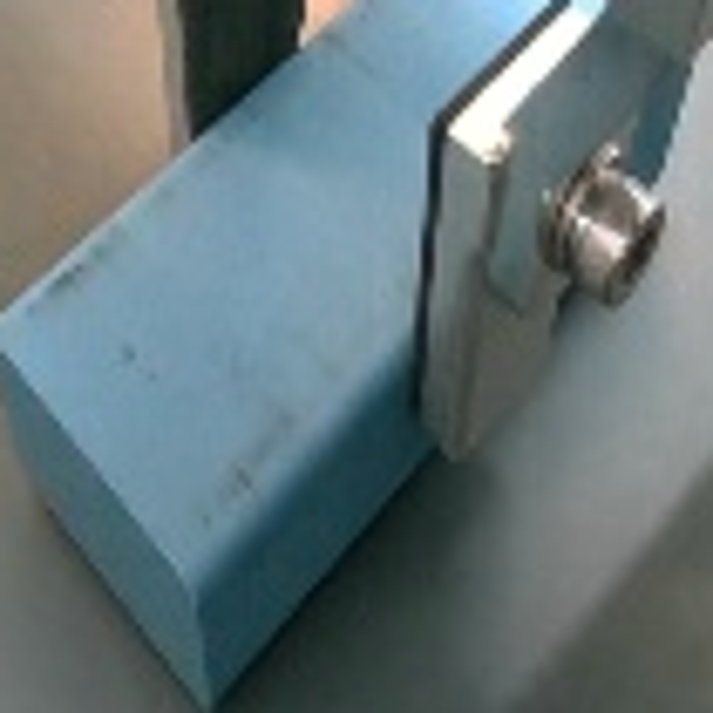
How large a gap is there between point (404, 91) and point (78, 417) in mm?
60

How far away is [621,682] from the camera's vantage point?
4.72 inches

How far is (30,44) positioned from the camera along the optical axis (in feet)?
0.635

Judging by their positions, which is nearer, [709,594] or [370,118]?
[709,594]

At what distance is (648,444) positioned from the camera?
158 mm

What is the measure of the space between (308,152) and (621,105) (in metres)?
0.045

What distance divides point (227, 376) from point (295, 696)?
33 mm

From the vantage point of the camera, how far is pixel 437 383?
5.34 inches

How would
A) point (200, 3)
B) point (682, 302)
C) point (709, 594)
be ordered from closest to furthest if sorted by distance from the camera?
point (709, 594) < point (200, 3) < point (682, 302)

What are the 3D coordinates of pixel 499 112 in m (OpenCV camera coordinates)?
(0.015, -0.020, 0.118)

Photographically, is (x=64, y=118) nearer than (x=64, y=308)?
No

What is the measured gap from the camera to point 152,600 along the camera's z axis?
0.431 ft

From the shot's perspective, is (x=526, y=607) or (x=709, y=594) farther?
(x=526, y=607)

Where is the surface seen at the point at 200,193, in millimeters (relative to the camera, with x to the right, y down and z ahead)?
(-21, -17, 146)

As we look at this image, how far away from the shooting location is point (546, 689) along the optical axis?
0.450 ft

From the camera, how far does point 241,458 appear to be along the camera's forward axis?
0.419ft

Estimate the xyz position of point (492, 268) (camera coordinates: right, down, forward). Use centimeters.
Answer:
(1.5, -0.7, 12.3)

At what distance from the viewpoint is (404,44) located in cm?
16.2

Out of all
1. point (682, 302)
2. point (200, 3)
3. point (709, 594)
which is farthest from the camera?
point (682, 302)

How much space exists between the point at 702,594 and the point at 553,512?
0.100ft

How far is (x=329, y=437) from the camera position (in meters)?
0.133

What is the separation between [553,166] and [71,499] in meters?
0.069

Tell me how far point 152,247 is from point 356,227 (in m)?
0.027
